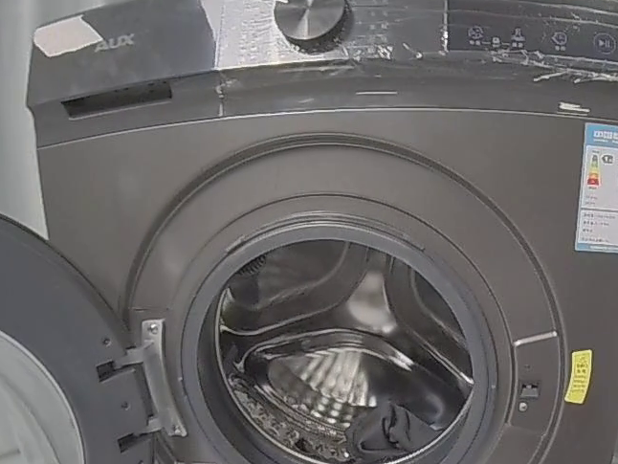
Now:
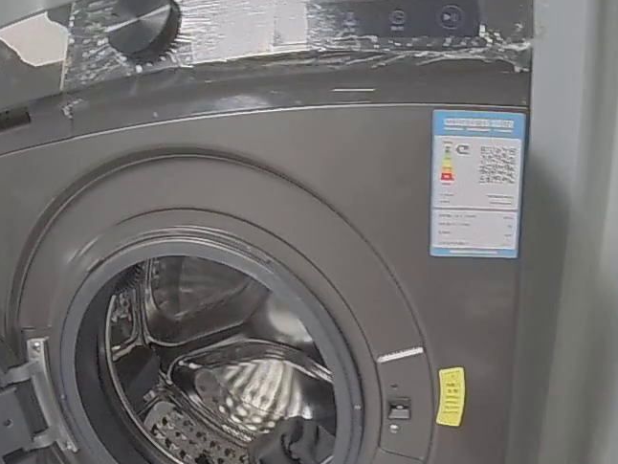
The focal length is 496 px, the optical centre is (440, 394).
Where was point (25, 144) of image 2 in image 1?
[162, 121]
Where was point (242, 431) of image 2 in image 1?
[322, 419]
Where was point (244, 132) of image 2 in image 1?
[408, 126]
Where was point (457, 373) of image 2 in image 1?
[587, 355]
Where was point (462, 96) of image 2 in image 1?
[608, 112]
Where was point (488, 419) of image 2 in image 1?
[606, 398]
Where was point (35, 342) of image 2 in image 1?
[151, 323]
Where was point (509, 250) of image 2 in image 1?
out of view
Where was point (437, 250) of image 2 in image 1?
[580, 245]
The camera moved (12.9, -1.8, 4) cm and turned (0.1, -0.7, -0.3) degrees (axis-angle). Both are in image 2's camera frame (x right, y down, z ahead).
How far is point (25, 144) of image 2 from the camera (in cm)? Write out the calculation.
Same point in image 1: (162, 121)
Lens distortion: too large to triangulate
Estimated depth ~ 32.8 cm
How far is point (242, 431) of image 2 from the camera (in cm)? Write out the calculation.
Same point in image 1: (322, 419)
Lens distortion: too large to triangulate
Estimated depth ~ 75.4 cm
